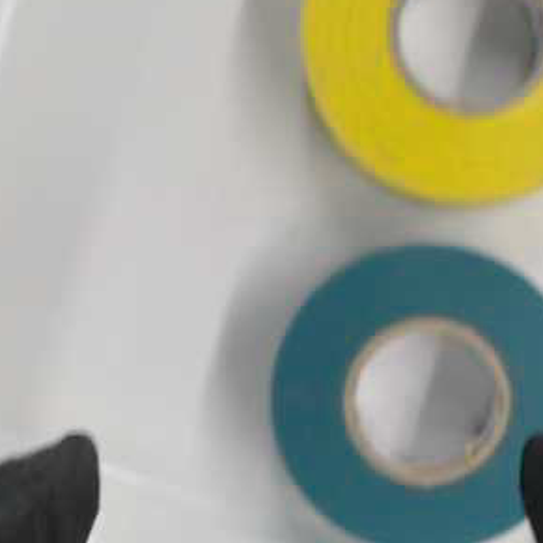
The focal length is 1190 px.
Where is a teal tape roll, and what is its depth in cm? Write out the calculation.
Location: (417, 284)
Edges: (338, 522), (509, 269)
Apparent size = sqrt((509 - 338)**2 + (522 - 269)**2) = 305 px
Physical size ~ 6.9 cm
Depth = focal length * physical size / apparent size = 1190 * 6.9 / 305 = 26.9 cm
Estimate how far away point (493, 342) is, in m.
0.27
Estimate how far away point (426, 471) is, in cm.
27.3
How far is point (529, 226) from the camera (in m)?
0.28
